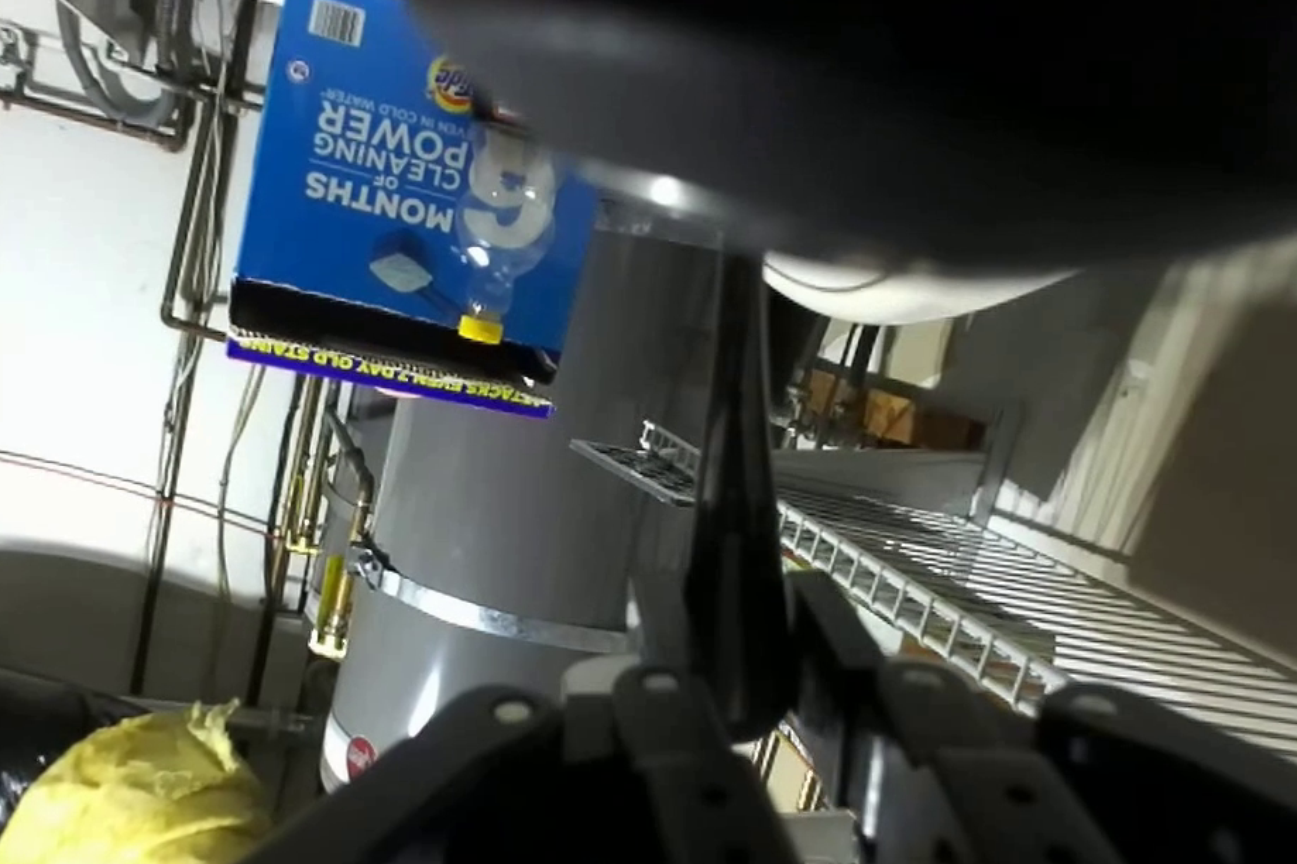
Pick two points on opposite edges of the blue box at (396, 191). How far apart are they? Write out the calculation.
Physical size ≈ 29.0 cm
Opposite edges: (255, 165), (592, 229)
Apparent size = √((592 - 255)² + (229 - 165)²) = 343 px
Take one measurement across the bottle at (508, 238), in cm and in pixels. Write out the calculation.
Physical size ≈ 8.3 cm
Opposite edges: (456, 227), (548, 247)
Apparent size = √((548 - 456)² + (247 - 227)²) = 94 px
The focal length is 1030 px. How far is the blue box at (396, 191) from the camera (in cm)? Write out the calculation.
Depth = focal length · physical size / apparent size = 1030 · 29.0 / 343 = 87.1 cm
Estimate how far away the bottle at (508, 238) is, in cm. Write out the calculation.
Depth = focal length · physical size / apparent size = 1030 · 8.3 / 94 = 90.9 cm
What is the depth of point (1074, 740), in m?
0.118
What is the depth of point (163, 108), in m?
2.257
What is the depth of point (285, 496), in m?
2.425
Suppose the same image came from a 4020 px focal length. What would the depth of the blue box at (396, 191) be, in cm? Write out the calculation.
Depth = focal length · physical size / apparent size = 4020 · 29.0 / 343 = 339.9 cm
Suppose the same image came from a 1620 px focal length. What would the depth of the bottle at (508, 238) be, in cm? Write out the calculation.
Depth = focal length · physical size / apparent size = 1620 · 8.3 / 94 = 143.0 cm
